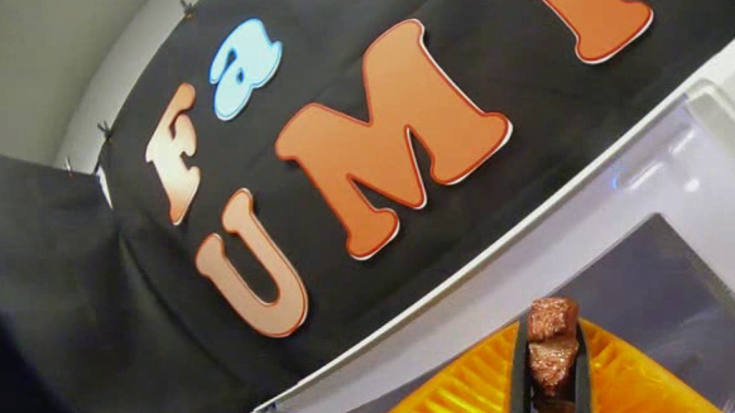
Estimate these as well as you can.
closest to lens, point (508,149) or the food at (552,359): The food at (552,359).
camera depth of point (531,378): 10 cm.
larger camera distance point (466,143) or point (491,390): Point (466,143).
